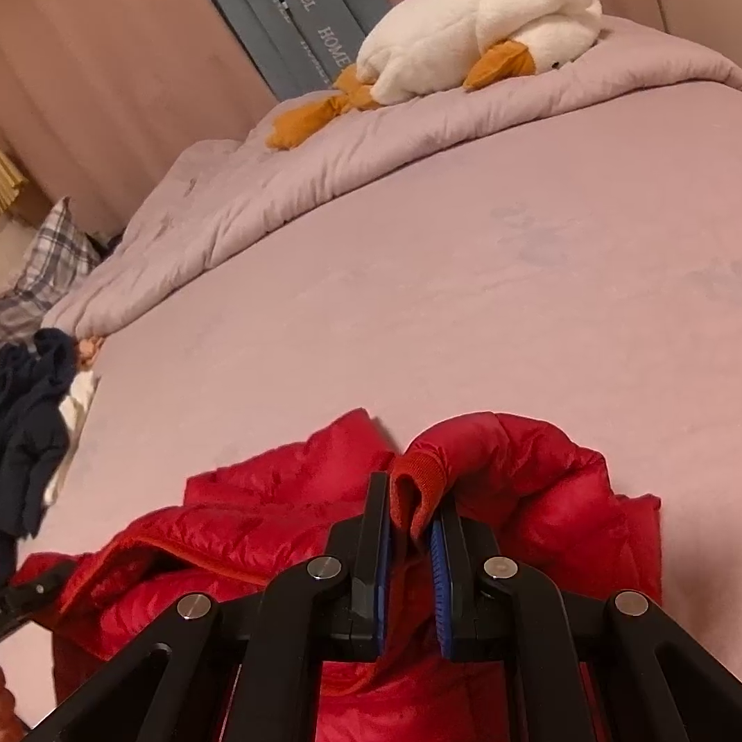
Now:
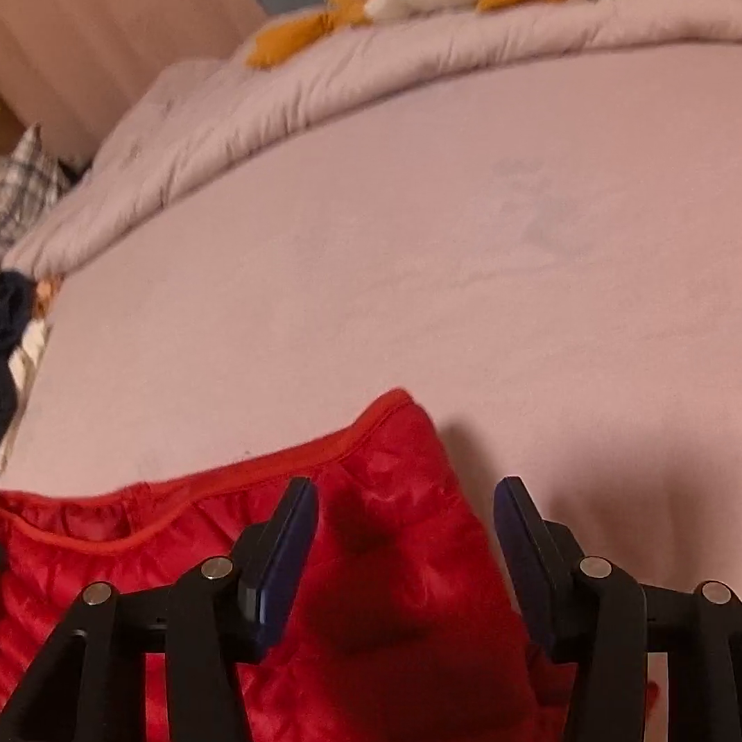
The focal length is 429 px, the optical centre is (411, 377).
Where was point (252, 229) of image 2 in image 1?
[299, 278]
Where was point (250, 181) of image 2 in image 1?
[289, 243]
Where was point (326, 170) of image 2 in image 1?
[357, 229]
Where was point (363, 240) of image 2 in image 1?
[397, 276]
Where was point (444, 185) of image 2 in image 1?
[454, 230]
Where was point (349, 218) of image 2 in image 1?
[384, 262]
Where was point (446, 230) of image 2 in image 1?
[460, 261]
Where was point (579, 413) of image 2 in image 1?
[568, 357]
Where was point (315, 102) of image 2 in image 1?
[339, 176]
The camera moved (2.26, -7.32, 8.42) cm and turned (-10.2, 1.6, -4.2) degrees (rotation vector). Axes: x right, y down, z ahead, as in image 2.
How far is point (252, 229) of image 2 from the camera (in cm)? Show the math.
Same point in image 1: (299, 278)
Lens distortion: too large to triangulate
Depth: about 40.7 cm
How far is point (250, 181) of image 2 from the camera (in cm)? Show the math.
Same point in image 1: (289, 243)
Lens distortion: too large to triangulate
Depth: about 47.8 cm
